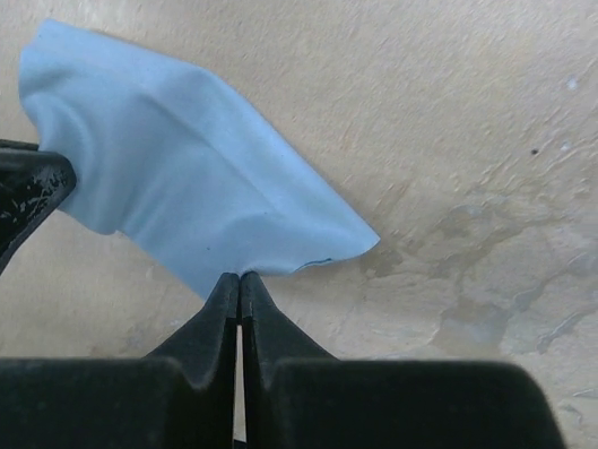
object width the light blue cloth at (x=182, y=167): 66 millimeters
